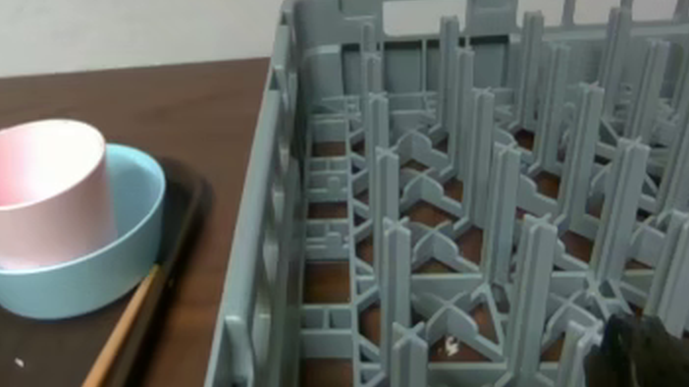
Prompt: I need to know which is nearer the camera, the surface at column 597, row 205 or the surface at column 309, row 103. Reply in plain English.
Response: Of the surface at column 597, row 205 and the surface at column 309, row 103, the camera is closer to the surface at column 597, row 205.

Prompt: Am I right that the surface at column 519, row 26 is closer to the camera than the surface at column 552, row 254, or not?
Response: No.

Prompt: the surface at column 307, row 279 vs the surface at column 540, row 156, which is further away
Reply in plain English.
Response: In this photo, of the surface at column 307, row 279 and the surface at column 540, row 156, the more distant one is the surface at column 540, row 156.

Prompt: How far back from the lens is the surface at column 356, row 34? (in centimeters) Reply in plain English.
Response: From the viewpoint of this photo, the surface at column 356, row 34 is 47 cm away.

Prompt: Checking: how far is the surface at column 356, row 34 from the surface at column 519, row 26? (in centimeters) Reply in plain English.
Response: The vector from the surface at column 356, row 34 to the surface at column 519, row 26 has a length of 12 cm.

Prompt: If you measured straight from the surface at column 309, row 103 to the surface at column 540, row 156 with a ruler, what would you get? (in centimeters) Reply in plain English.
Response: Between the surface at column 309, row 103 and the surface at column 540, row 156, the distance is 16 cm.

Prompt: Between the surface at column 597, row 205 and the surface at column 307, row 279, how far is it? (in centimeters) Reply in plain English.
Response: Straight-line distance, the surface at column 307, row 279 to the surface at column 597, row 205: 17 cm.

